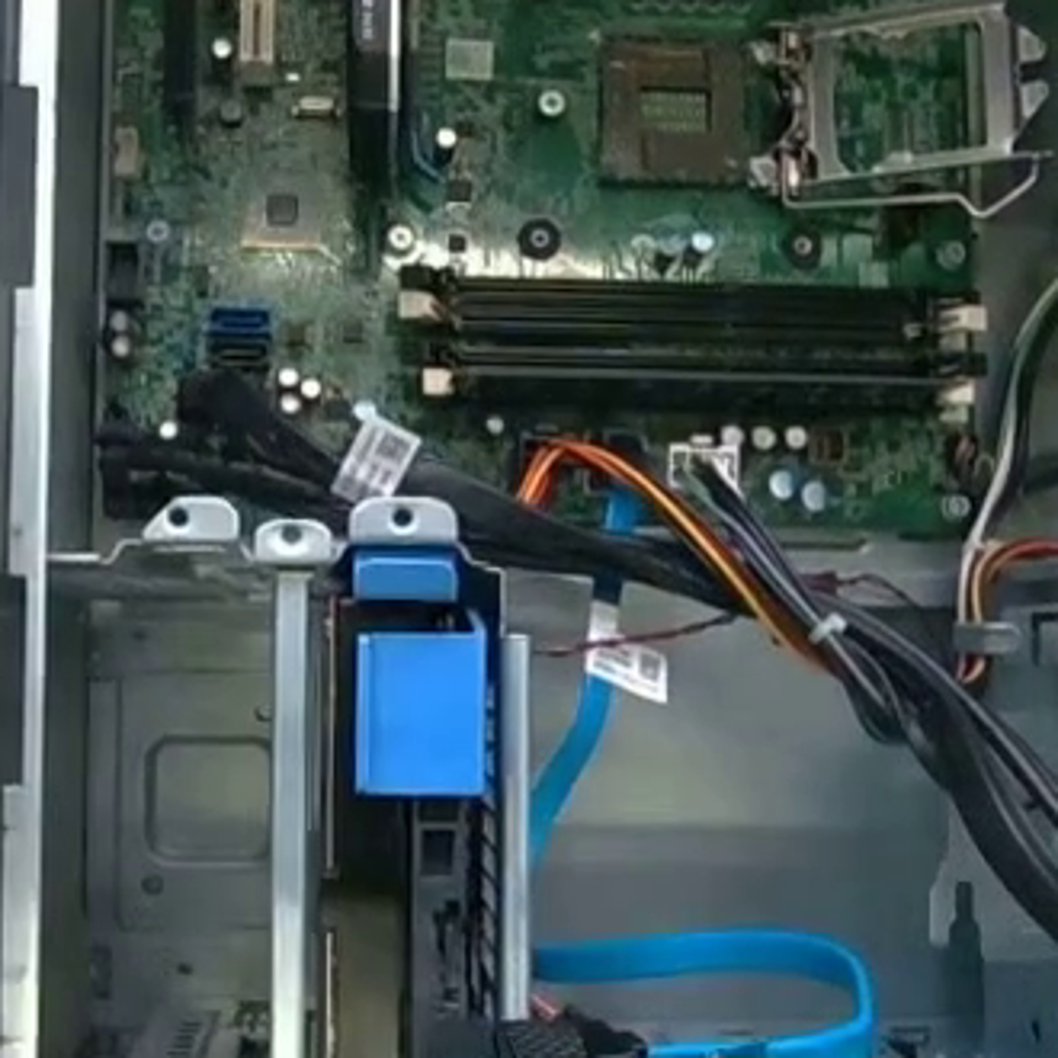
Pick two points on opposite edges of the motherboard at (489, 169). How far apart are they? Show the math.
True size ≈ 22.5 cm
Opposite edges: (110, 169), (944, 169)
Size in pixels = 944 - 110 = 834 px
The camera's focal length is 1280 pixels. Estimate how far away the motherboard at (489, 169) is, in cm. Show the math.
Depth = focal length * true size / size in pixels = 1280 * 22.5 / 834 = 34.5 cm
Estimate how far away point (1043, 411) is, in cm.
36.8
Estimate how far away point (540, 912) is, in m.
0.363
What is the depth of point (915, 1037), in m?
0.363
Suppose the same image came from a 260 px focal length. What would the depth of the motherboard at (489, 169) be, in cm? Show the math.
Depth = focal length * true size / size in pixels = 260 * 22.5 / 834 = 7.0 cm
